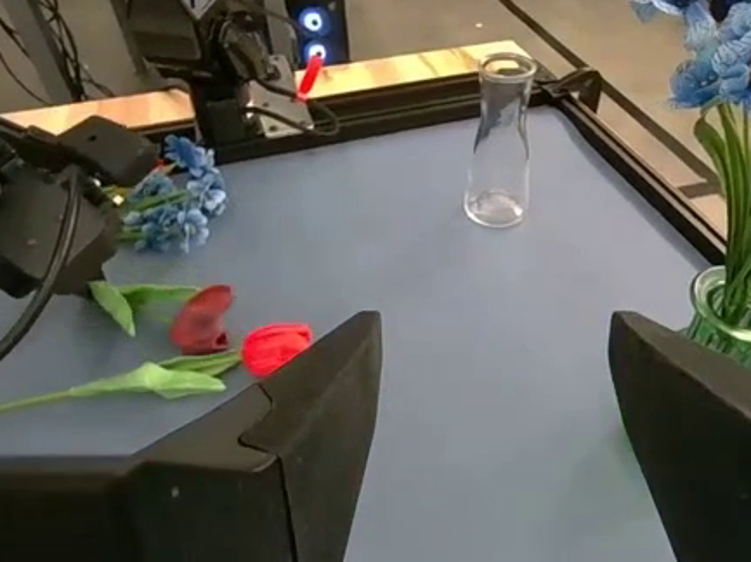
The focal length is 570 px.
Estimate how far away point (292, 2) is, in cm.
196.2
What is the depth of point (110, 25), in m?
2.64
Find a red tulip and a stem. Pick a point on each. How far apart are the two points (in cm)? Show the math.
Red tulip: at (200, 335), depth ≈ 39.2 cm
Stem: at (61, 396), depth ≈ 37.1 cm
Difference across the image ≈ 9.1 cm
Depth difference = 39.2 − 37.1 = 2.1 cm
Total distance = √(difference across the image² + depth difference²) = √(9.1² + 2.1²) = 9.3 cm
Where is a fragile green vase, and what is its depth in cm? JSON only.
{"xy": [739, 339], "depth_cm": 26.1}
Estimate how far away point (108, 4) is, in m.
2.80
